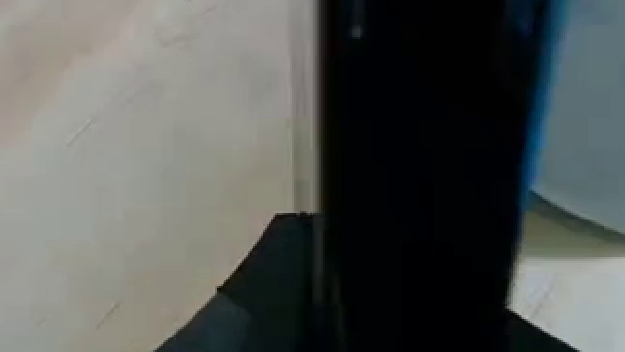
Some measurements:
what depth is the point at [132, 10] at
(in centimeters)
18.0 cm

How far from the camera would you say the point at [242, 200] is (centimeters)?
18.5 cm

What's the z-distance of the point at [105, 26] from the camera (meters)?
0.177 m

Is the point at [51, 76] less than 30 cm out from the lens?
yep

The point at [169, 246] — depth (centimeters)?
17.4 cm

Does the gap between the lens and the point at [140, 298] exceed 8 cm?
yep

